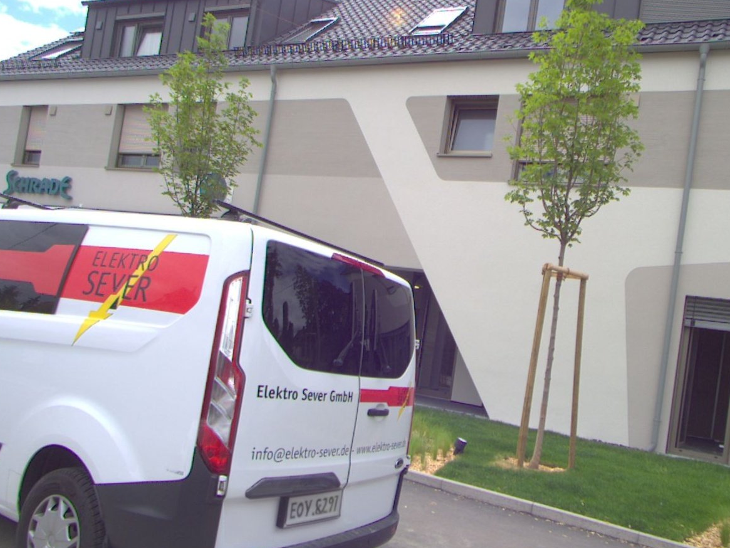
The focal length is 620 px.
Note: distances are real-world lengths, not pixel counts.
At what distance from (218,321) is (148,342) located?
0.38 metres

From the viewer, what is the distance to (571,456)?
7.80 metres

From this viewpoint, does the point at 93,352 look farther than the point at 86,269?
No

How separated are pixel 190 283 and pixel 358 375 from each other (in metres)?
0.98

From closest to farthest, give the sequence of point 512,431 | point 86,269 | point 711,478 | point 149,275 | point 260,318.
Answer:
point 260,318
point 149,275
point 86,269
point 711,478
point 512,431

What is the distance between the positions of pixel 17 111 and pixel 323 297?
1861 centimetres

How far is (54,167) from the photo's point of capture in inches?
736

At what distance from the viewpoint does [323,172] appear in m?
14.2

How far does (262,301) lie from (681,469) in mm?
7366

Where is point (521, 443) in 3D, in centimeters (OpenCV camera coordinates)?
(217, 228, 830)

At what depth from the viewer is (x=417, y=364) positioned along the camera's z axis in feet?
12.9

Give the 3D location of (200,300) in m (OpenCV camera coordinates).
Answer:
(-0.75, 0.12, 2.97)

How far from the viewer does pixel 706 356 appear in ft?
47.1

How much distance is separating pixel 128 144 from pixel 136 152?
389 millimetres

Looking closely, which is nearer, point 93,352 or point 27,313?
point 93,352

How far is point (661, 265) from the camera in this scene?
10.4m

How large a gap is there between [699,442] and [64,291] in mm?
13616

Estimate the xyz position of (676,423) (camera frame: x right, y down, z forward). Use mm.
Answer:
(5385, 2470, 10017)

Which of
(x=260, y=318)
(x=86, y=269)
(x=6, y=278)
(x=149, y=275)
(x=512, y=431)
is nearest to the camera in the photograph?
(x=260, y=318)

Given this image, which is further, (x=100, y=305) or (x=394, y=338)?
(x=394, y=338)

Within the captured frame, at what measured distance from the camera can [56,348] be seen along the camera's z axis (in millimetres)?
3327

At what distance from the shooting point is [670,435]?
9.99m

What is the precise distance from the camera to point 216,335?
2877 millimetres
